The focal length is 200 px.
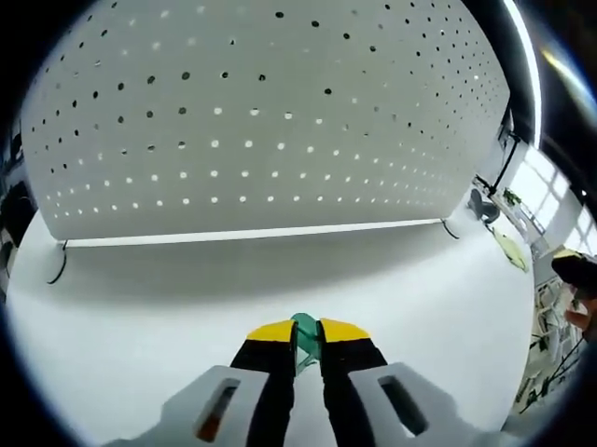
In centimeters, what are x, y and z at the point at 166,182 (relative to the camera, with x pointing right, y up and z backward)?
(-11.0, 3.7, -12.7)

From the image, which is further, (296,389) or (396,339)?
(396,339)

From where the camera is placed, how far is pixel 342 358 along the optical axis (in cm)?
6.4

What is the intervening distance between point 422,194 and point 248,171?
0.252 metres

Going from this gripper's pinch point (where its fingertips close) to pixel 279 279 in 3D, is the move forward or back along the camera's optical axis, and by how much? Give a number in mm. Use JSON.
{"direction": "forward", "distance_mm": 50}

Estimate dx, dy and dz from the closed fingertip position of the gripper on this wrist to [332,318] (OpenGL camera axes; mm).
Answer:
(28, -29, -33)

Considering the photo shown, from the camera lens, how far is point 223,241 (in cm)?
18.8

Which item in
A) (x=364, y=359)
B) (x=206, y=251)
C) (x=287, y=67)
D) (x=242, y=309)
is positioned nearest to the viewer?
(x=364, y=359)

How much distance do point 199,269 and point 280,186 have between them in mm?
106

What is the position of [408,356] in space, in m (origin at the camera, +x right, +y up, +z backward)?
(0.099, -0.121, -0.138)

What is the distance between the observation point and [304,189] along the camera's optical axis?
18.5 centimetres

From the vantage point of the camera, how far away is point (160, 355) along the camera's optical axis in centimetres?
9.2

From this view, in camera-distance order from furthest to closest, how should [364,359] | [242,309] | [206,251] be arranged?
[206,251]
[242,309]
[364,359]

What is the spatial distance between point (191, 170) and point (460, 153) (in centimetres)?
35.7

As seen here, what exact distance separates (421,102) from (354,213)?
0.156 m

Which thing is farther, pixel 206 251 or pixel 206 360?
pixel 206 251

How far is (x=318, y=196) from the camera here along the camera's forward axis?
19.7 cm

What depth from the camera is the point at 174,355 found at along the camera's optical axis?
97 millimetres

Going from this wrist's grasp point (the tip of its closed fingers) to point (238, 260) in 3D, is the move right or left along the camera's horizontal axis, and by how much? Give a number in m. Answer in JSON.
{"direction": "left", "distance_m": 0.059}

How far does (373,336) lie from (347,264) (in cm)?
8.5

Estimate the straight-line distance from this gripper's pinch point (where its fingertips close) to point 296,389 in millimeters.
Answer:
67

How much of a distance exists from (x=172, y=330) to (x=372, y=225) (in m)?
0.273

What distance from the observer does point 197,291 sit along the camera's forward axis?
0.142 meters

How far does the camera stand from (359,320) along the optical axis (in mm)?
161

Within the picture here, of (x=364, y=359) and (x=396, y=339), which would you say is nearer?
(x=364, y=359)

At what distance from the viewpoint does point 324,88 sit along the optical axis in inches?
4.69

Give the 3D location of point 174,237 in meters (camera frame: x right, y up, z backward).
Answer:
(-0.132, -0.009, -0.171)
